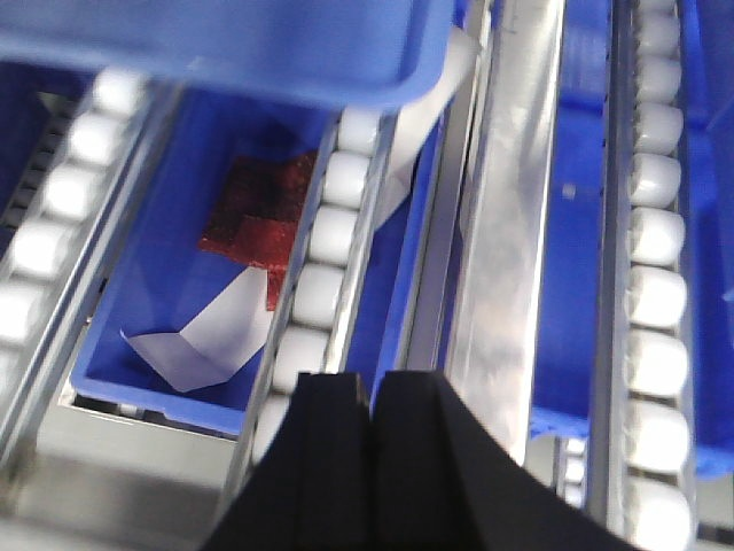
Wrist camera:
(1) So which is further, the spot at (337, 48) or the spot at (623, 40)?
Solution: Of the spot at (337, 48) and the spot at (623, 40), the more remote from the camera is the spot at (623, 40).
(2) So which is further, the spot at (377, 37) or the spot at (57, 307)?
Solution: Of the spot at (377, 37) and the spot at (57, 307), the more remote from the camera is the spot at (377, 37).
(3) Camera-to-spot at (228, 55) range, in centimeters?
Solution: Along the camera's viewing axis, the spot at (228, 55) is 32.4 cm out.
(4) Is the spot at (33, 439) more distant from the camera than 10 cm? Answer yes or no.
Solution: yes
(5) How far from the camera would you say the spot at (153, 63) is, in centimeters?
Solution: The spot at (153, 63) is at a depth of 31.9 cm.
